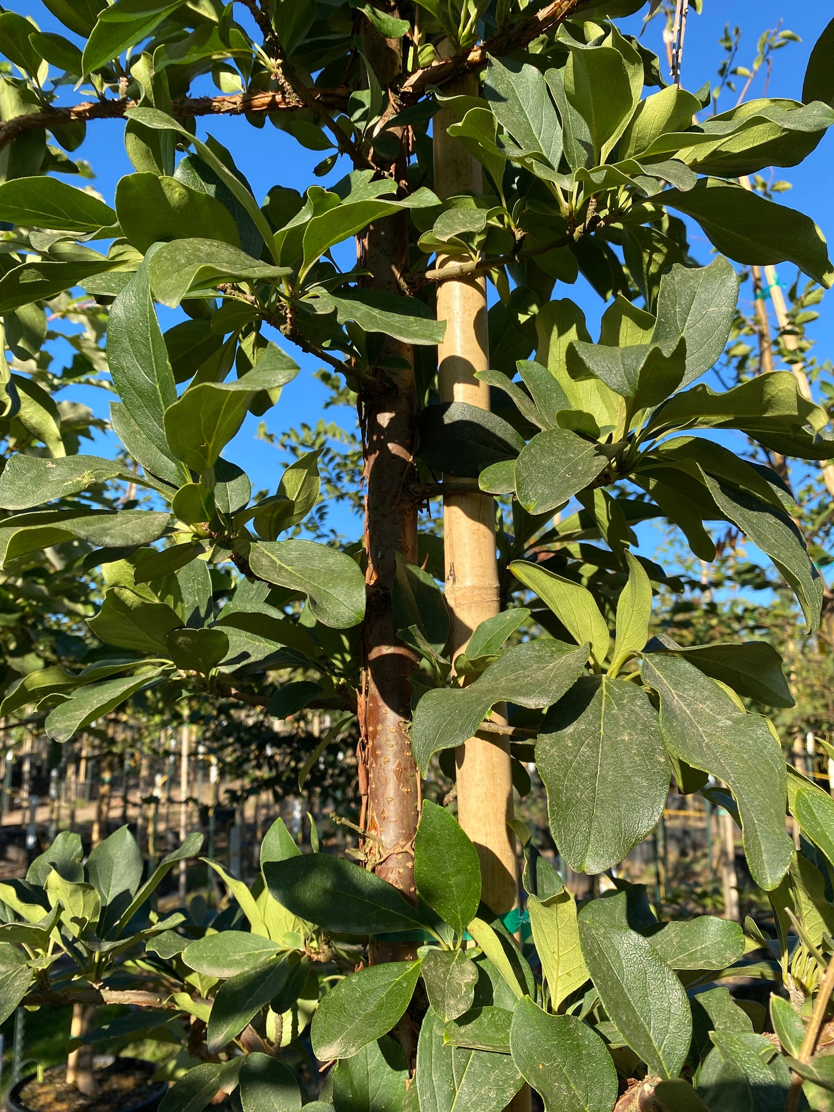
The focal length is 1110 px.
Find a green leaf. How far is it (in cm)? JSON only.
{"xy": [728, 756], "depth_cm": 49.6}
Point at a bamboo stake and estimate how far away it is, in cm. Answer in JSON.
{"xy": [474, 537], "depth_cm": 66.1}
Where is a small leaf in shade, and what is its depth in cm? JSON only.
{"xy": [446, 868], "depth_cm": 54.7}
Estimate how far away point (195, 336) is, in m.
0.659
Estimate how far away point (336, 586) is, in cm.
53.4
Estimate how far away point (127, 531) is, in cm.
53.8
